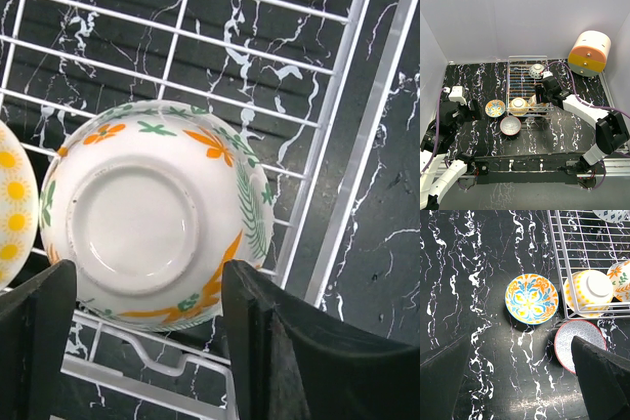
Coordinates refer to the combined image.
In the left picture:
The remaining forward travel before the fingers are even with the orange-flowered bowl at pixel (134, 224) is 2.1 cm.
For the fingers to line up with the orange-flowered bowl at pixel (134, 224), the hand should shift 0.6 cm to the left.
